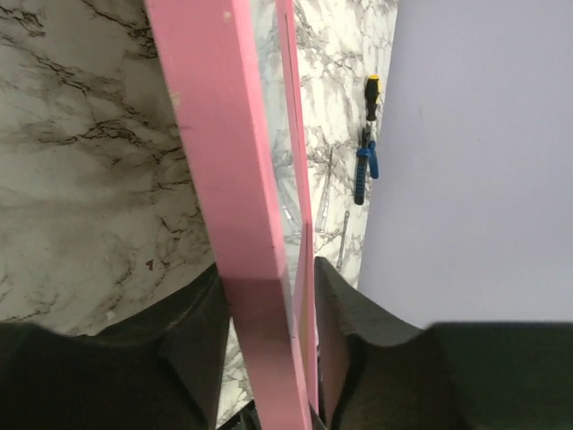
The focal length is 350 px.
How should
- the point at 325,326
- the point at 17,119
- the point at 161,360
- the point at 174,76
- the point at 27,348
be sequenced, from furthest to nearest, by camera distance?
the point at 17,119, the point at 325,326, the point at 174,76, the point at 161,360, the point at 27,348

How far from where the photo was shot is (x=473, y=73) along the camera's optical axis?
702 millimetres

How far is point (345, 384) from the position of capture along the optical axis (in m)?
0.076

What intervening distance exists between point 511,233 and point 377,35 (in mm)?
461

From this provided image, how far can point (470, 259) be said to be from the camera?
71.6cm

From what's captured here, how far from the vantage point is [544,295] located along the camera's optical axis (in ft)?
2.157

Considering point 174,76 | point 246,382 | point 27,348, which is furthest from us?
point 246,382

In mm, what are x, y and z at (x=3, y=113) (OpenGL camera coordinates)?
(-147, 54, -178)

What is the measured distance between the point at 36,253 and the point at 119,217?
5.6cm

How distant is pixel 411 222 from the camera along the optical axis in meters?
0.767

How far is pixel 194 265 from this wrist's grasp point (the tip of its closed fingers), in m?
0.193

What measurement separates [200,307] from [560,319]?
783mm

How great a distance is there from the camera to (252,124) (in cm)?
9.5

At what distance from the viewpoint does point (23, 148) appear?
188mm

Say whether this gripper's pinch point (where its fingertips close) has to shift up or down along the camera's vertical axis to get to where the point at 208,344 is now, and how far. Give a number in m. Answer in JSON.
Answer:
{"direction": "down", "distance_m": 0.019}

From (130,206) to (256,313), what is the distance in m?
0.167

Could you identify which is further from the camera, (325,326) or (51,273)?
(51,273)

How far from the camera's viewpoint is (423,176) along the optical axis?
2.468 ft

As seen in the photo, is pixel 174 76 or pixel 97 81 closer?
pixel 174 76

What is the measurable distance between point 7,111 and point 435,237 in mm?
734

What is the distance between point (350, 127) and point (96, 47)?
1.511 ft

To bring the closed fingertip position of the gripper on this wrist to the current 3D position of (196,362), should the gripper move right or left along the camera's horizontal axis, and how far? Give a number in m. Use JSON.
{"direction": "left", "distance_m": 0.018}

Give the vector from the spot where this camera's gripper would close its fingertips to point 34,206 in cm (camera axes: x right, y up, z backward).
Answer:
(-13.9, 2.6, -4.8)

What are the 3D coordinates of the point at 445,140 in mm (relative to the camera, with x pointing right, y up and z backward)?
(326, 166, -730)

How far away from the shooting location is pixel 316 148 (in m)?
0.506

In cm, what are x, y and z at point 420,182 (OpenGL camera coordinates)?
(28.2, 8.0, -75.5)
